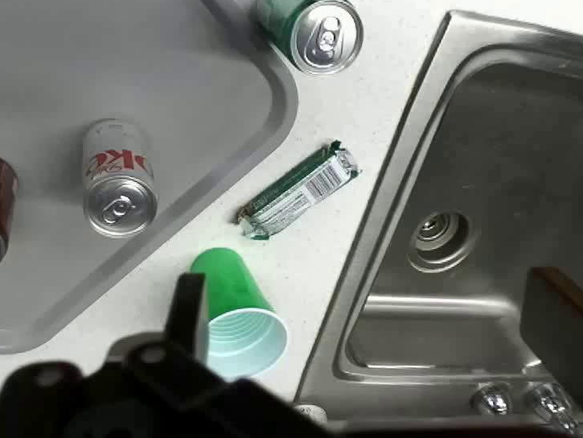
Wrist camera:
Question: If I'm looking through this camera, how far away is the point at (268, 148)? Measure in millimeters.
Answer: 544 millimeters, roughly.

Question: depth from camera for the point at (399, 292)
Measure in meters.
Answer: About 0.880 meters.

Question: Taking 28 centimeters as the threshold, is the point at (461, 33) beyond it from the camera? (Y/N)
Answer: Y.

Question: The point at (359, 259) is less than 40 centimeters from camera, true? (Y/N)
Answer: N.

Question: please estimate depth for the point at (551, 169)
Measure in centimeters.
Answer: 81.4 centimeters from the camera.

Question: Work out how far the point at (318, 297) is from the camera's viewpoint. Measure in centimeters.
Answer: The camera is 69.1 centimeters from the point at (318, 297).

